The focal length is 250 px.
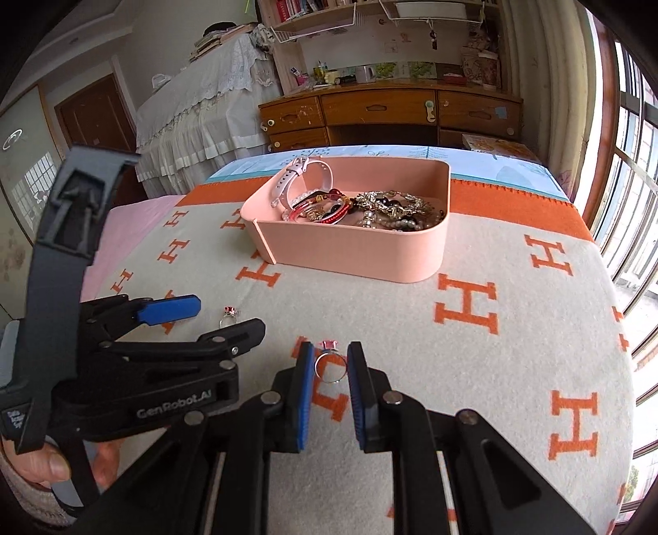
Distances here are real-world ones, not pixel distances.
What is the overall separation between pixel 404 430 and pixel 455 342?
9.8 centimetres

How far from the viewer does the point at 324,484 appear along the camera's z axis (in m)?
0.101

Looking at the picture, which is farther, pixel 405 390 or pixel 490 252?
pixel 490 252

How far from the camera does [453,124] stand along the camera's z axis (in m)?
0.738

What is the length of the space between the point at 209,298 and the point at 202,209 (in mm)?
220

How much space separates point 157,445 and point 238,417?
0.095 ft

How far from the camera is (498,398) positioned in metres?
0.108

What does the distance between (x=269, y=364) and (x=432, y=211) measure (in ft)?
0.599

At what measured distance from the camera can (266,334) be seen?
0.572ft

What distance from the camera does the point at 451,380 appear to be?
0.125 metres

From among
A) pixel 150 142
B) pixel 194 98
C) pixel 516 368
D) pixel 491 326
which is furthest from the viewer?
pixel 150 142

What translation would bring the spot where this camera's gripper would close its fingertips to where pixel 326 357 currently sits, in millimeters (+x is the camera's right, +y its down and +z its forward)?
(-3, 10, 25)

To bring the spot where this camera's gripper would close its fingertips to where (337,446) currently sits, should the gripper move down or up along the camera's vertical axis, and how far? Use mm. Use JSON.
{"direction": "down", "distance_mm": 51}

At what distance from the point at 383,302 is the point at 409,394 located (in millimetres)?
67

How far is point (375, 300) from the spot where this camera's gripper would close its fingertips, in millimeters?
60

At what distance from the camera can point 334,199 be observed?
25.0cm

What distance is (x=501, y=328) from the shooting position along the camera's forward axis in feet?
0.447

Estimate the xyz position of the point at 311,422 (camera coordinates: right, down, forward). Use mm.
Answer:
(-10, 78, 127)

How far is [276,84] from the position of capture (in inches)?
42.91

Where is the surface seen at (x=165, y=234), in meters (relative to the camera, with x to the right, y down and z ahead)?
(-0.268, -0.080, 0.342)

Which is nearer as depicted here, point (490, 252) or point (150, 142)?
point (490, 252)

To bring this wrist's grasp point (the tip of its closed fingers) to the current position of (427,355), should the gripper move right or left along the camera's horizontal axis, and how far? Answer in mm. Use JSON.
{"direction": "right", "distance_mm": 58}

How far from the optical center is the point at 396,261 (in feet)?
0.544

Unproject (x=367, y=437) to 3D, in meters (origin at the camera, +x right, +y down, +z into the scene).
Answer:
(0.011, 0.047, 0.066)

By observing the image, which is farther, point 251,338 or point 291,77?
point 291,77

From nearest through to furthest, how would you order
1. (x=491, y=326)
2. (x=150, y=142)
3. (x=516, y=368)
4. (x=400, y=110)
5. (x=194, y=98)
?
(x=516, y=368), (x=491, y=326), (x=400, y=110), (x=194, y=98), (x=150, y=142)

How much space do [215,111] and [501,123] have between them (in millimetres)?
1368
